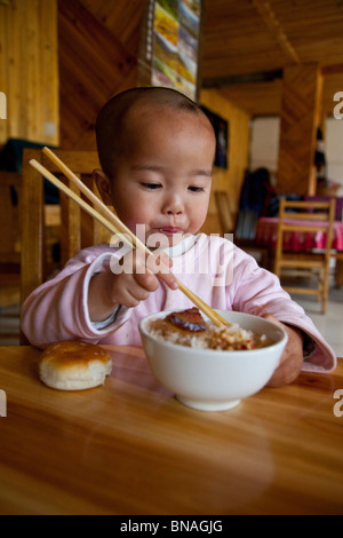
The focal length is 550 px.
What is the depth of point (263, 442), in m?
0.414
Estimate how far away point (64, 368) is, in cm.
47.8
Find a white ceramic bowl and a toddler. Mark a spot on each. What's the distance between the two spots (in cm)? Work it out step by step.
White ceramic bowl: pixel (214, 365), depth ≈ 40.8 cm
Toddler: pixel (168, 222), depth ≈ 60.8 cm
Offset in the image plane ≈ 12.8 cm
Depth offset = 60.8 − 40.8 = 20.0 cm
Distance = √(offset in the image plane² + depth offset²) = √(12.8² + 20.0²) = 23.7 cm
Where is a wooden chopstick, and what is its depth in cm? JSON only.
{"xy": [112, 223], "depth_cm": 49.3}
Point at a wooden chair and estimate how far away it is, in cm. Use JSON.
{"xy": [39, 215], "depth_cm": 73.1}
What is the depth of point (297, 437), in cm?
42.3
